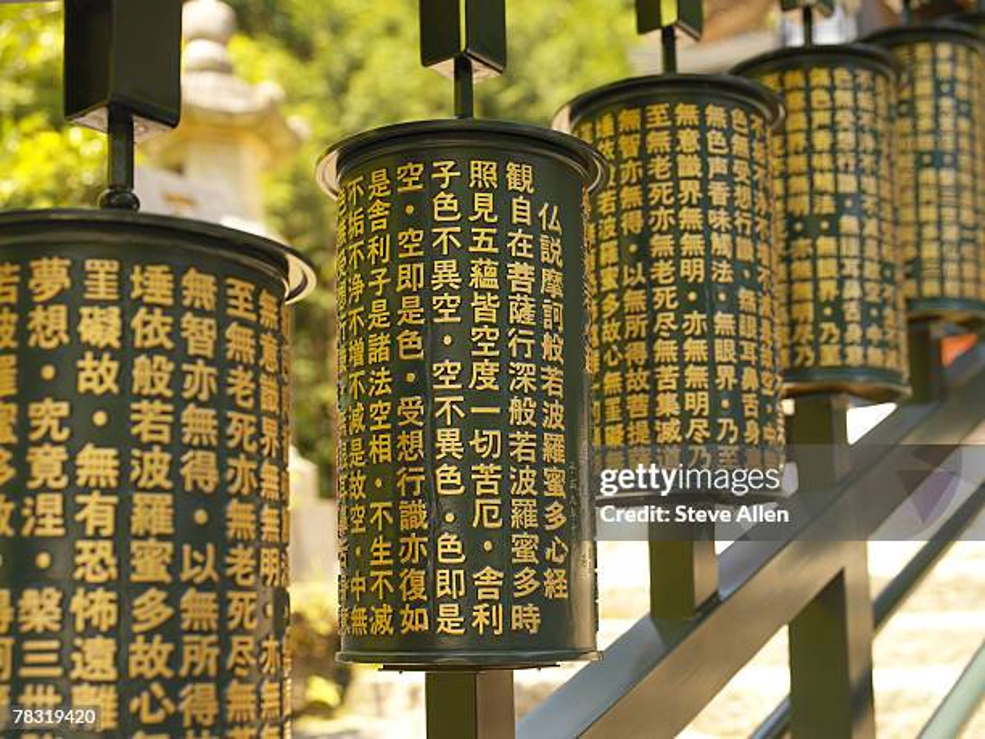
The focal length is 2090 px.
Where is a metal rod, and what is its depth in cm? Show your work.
Position in the image: (119, 161)
Endpoints: (118, 107), (119, 208)
Size in the image = sqrt((119 - 118)^2 + (208 - 107)^2) = 101 px
True size ≈ 6.3 cm
Distance = focal length * true size / size in the image = 2090 * 6.3 / 101 = 130.4 cm
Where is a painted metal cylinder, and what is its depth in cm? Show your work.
Position in the image: (464, 396)
Endpoints: (459, 121), (469, 662)
Size in the image = sqrt((469 - 459)^2 + (662 - 121)^2) = 541 px
True size ≈ 38.0 cm
Distance = focal length * true size / size in the image = 2090 * 38.0 / 541 = 146.8 cm
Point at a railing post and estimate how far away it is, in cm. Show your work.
Position in the image: (683, 572)
Endpoints: (670, 617), (696, 525)
Size in the image = sqrt((696 - 670)^2 + (617 - 525)^2) = 96 px
True size ≈ 8.7 cm
Distance = focal length * true size / size in the image = 2090 * 8.7 / 96 = 189.4 cm
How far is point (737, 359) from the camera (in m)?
1.776
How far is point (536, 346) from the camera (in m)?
1.471
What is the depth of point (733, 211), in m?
1.805
